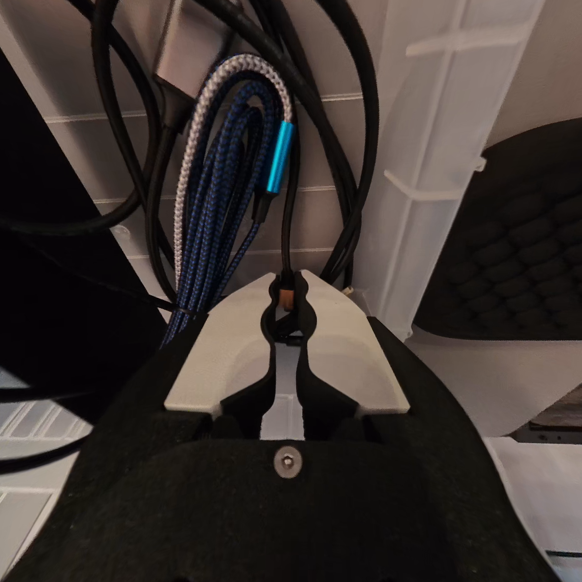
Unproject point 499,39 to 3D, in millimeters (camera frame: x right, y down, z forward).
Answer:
(44, -53, 51)

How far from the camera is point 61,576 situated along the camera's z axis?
0.119 ft

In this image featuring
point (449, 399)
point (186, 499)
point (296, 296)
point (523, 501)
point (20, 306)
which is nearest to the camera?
point (186, 499)

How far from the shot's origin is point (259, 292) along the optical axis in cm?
10.8

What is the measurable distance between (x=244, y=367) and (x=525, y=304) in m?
0.17

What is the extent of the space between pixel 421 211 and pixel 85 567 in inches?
4.18

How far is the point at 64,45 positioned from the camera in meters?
0.09

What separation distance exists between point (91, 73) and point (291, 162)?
8.1 cm

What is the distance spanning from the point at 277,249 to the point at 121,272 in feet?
0.28

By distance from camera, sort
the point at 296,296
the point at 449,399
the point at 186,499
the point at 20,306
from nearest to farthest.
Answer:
the point at 186,499, the point at 449,399, the point at 20,306, the point at 296,296

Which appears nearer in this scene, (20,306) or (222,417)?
(222,417)

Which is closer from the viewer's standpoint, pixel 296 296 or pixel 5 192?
pixel 5 192

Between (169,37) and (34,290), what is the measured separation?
98 millimetres

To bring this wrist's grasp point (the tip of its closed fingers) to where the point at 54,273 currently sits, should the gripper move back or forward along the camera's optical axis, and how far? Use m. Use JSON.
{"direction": "back", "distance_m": 0.046}

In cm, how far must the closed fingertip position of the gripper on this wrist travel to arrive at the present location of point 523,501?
267.2

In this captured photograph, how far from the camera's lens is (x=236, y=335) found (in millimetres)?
85

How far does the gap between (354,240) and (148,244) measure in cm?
9.5

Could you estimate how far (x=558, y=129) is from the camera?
0.10m

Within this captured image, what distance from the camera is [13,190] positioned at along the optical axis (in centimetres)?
8.4

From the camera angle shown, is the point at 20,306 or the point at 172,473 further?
the point at 20,306

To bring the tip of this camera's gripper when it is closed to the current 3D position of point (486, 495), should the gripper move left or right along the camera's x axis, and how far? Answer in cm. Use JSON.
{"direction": "right", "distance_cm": 4.0}

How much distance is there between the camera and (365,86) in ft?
0.26

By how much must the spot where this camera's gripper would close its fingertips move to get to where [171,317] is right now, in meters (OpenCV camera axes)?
(-0.054, 0.021, -0.032)

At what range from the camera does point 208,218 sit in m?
0.09

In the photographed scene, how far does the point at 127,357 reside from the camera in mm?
136

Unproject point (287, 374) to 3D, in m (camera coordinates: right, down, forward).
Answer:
(-0.003, 0.058, 0.170)

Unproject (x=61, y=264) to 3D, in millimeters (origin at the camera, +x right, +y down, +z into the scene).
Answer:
(-91, -10, 97)
